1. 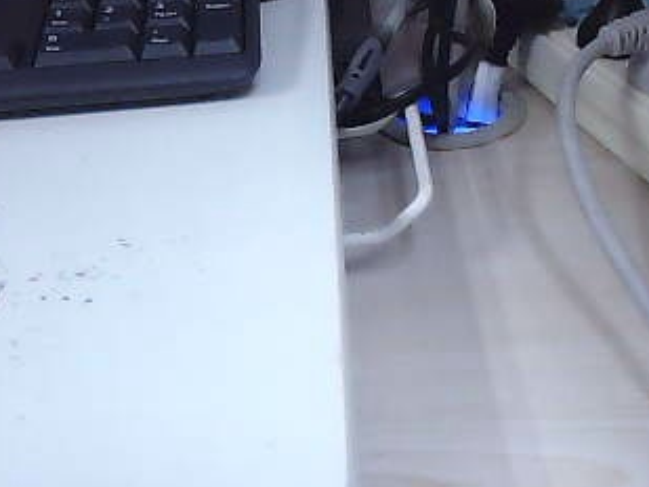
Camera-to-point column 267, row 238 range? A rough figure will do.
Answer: about 29cm
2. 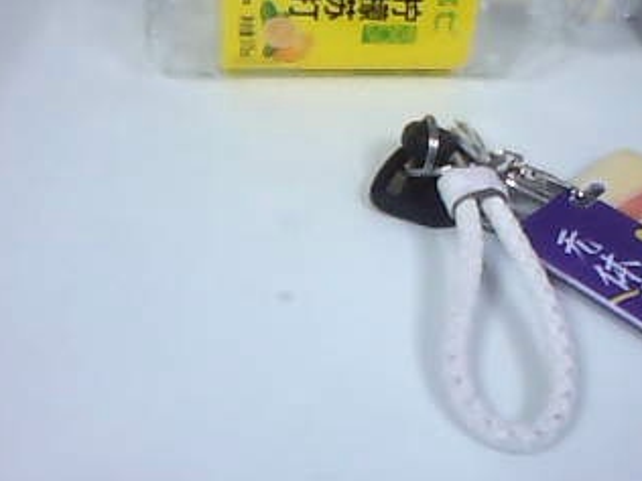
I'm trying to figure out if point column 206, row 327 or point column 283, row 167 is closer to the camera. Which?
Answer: point column 206, row 327
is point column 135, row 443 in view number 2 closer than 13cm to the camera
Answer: no
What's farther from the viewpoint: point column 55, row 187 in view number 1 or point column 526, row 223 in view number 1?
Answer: point column 526, row 223 in view number 1
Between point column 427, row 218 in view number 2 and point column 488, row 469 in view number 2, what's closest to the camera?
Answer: point column 488, row 469 in view number 2
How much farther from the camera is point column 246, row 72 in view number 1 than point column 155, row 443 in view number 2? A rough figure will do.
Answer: 16cm
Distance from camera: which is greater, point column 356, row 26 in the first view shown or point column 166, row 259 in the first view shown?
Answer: point column 356, row 26 in the first view shown
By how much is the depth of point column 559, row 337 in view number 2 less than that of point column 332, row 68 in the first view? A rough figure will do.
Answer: 19cm
